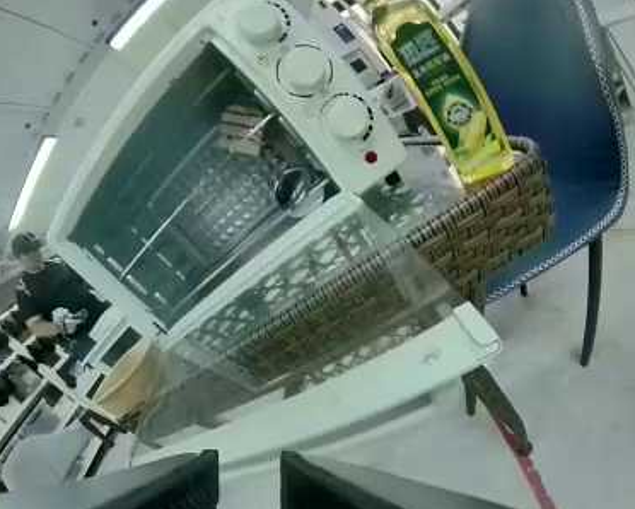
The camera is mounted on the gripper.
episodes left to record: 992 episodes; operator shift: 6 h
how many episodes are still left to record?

There are 992 episodes left to record.

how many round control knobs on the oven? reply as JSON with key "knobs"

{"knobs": 3}

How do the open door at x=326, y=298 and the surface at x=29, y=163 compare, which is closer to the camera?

the open door at x=326, y=298

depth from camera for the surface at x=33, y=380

1254 mm

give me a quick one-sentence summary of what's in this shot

A tilted wrist-camera view shows a white toaster oven with its glass door open on a woven stand, with a bottle of yellow oil and a blue chair beside it and a person in the background.

